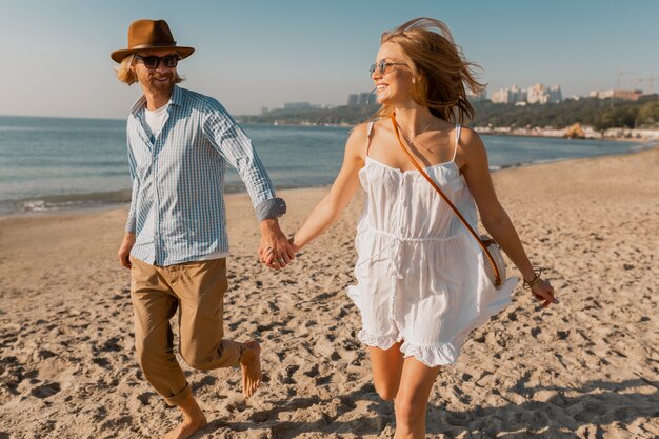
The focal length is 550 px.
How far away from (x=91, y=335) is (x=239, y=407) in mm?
2199

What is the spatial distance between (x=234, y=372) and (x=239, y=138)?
6.88ft

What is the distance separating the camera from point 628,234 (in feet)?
30.1

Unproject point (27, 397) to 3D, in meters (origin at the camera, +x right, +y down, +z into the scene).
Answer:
(-2.10, 1.24, 3.80)

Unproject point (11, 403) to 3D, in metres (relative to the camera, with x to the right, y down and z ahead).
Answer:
(-2.17, 1.26, 3.72)

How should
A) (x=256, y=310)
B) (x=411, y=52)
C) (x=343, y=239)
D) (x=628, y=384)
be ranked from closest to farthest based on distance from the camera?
(x=411, y=52) → (x=628, y=384) → (x=256, y=310) → (x=343, y=239)

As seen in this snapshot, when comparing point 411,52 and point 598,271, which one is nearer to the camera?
point 411,52

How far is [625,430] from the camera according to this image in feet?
10.5

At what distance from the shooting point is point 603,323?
5008 mm

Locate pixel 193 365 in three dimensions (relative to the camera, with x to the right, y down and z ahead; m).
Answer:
(-0.70, 0.76, 2.82)

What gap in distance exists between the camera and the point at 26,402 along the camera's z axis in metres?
3.73

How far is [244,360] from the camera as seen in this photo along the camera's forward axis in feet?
10.8

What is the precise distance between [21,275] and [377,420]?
7008 millimetres

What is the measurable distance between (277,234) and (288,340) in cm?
233

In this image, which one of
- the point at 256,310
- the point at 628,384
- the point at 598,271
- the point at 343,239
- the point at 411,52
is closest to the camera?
the point at 411,52

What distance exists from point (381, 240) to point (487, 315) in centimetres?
57

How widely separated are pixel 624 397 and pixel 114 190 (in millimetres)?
19917

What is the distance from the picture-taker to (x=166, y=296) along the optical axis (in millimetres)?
2896

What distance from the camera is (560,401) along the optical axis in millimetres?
3580

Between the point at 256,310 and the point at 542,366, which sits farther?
the point at 256,310

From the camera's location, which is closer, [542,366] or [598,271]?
[542,366]

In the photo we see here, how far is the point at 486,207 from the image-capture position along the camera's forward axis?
2.36 m

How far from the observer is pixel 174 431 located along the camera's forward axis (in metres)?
3.14
